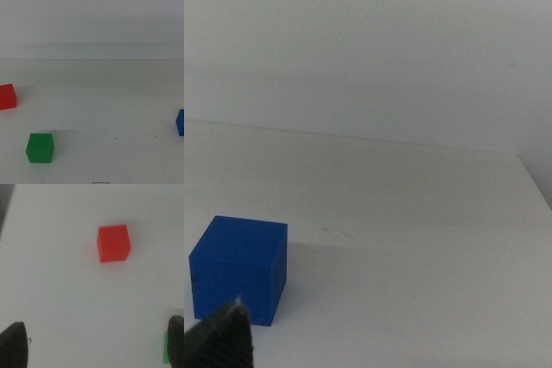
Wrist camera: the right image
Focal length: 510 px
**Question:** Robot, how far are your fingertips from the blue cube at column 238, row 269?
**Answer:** 22.0cm.

